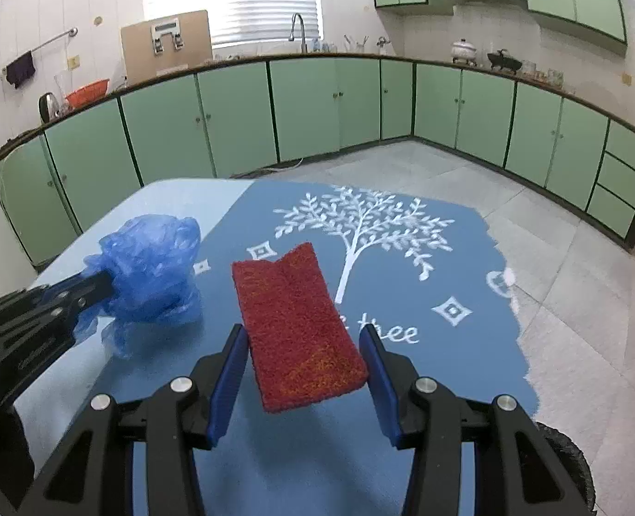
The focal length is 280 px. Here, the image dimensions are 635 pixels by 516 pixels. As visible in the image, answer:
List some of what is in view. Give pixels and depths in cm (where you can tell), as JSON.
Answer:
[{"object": "bag", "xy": [153, 267], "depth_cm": 15.8}, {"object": "tiled floor", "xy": [580, 261]}, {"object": "table", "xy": [303, 468], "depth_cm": 12.7}]

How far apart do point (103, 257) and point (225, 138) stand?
154.2 cm

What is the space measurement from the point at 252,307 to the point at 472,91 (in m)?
2.28

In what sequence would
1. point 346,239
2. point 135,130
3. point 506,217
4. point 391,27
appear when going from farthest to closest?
point 391,27
point 506,217
point 135,130
point 346,239

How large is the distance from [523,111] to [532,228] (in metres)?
0.89

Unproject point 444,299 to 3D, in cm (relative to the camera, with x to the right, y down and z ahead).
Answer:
(10.7, 3.5, 22.0)

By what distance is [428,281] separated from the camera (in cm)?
23.8

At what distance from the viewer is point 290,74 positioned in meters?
1.45

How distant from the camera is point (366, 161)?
6.173ft

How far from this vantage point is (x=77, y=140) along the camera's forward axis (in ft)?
3.00

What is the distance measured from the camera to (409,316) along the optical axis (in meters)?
0.21

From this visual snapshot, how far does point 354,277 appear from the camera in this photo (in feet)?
0.81

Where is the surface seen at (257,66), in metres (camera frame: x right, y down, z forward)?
(-0.328, -1.097, 1.324)

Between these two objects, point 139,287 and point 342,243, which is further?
point 342,243

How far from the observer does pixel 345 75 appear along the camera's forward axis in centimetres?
164.7

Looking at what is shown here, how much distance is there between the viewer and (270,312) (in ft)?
0.41

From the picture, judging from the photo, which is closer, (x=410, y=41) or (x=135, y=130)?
(x=135, y=130)

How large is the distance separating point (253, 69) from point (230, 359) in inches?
66.50
